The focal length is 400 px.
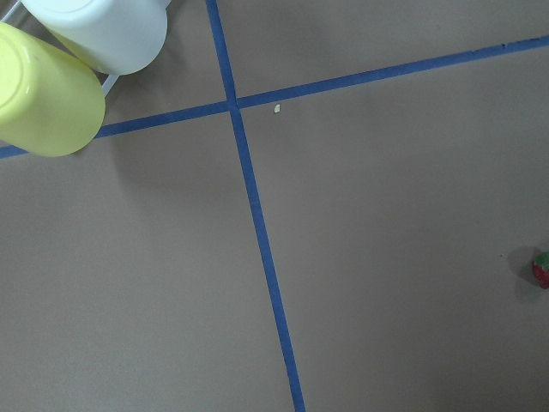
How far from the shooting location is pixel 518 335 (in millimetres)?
391

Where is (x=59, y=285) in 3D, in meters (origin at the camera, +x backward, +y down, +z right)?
(-0.364, 0.070, -0.197)

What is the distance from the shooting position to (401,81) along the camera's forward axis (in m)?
0.377

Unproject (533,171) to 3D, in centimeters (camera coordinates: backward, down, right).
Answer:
(-38.7, -3.6, 25.1)

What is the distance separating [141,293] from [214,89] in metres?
0.200

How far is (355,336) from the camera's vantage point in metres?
0.382

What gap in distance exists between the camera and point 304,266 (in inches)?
14.85

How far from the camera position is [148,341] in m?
0.371

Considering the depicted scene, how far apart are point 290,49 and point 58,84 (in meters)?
0.212

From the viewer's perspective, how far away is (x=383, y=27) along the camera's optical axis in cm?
37.5

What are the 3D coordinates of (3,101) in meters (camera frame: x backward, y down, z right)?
(-0.205, -0.055, -0.140)

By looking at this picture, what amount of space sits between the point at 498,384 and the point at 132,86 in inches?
17.82

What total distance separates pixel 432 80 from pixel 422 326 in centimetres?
23.6

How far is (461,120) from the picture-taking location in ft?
1.251

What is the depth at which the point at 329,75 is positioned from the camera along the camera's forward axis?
373mm

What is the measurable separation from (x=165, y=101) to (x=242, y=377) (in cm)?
26.7

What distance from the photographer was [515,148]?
0.385 metres

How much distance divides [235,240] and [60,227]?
159 mm
